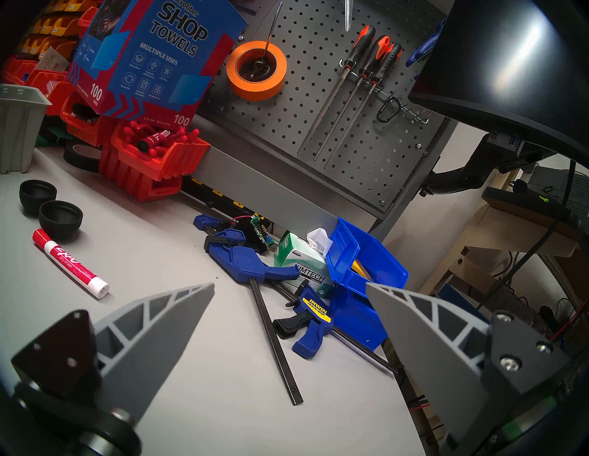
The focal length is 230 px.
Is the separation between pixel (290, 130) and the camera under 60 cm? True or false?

True

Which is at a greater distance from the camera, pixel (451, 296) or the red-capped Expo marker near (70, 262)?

Pixel (451, 296)

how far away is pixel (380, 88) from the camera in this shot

Approximately 44.0 cm

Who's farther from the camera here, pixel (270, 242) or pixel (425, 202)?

Pixel (425, 202)

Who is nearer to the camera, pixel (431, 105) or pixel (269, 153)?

Pixel (431, 105)

